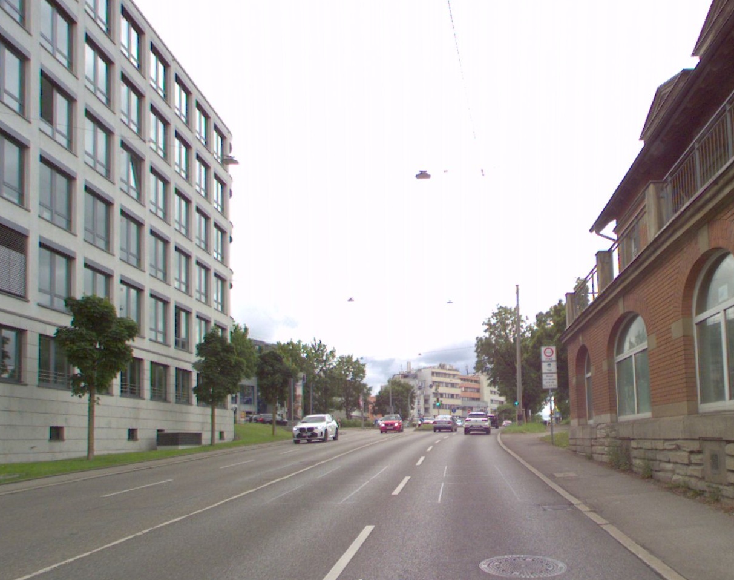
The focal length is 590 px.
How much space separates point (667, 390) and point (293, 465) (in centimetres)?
1112

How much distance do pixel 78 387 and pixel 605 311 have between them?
1887 centimetres

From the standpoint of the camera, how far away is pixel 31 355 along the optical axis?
946 inches

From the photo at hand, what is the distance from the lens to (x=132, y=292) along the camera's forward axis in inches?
1288

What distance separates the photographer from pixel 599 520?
6955mm

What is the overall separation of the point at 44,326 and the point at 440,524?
2200 cm

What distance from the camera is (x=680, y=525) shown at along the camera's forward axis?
6.33 meters

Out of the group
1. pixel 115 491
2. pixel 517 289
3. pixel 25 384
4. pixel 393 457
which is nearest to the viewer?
pixel 115 491

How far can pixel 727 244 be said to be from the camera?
7703mm

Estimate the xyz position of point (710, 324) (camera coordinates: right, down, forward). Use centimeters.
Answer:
(566, 52, 900)

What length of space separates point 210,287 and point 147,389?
10.7m

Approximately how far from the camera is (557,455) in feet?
56.2

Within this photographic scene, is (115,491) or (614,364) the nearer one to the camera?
(115,491)

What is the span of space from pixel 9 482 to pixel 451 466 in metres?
11.6

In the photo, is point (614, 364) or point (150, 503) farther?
point (614, 364)

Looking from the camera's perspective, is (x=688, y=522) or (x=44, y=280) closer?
(x=688, y=522)

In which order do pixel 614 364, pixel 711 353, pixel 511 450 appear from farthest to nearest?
pixel 511 450, pixel 614 364, pixel 711 353

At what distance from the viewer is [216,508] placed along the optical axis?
9669 millimetres

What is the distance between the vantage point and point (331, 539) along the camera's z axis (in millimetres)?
6738

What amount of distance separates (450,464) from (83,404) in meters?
17.9

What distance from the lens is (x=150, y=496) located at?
11694 millimetres

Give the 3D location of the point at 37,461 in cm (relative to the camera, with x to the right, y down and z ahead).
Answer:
(-1220, 654, 2340)

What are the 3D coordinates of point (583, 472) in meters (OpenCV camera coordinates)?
(4.91, 4.01, 12.20)
